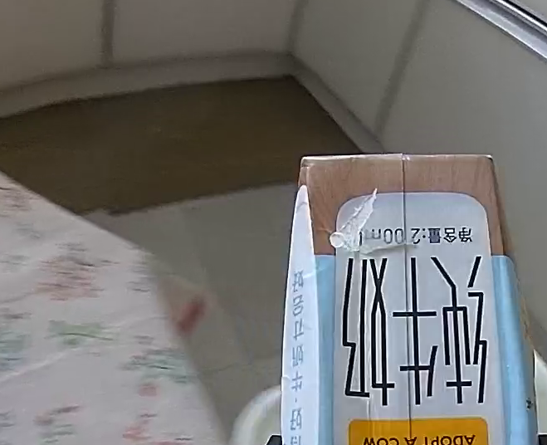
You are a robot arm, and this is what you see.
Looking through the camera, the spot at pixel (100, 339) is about 29.8 centimetres away.
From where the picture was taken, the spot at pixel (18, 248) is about 34.9 centimetres away.
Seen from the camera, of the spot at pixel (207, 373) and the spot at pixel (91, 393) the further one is the spot at pixel (207, 373).
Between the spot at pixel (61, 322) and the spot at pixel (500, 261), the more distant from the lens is the spot at pixel (61, 322).
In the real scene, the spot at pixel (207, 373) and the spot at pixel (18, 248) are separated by 30.7 centimetres, point to point.
